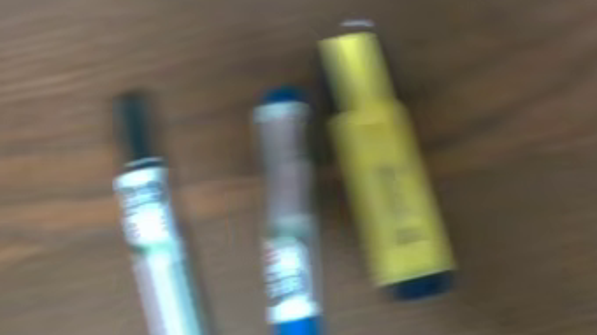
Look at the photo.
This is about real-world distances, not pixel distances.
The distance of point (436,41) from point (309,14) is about 59 mm.
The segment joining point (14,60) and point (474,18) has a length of 223 mm.
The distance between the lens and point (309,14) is 278 mm.
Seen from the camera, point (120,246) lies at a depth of 249 mm.
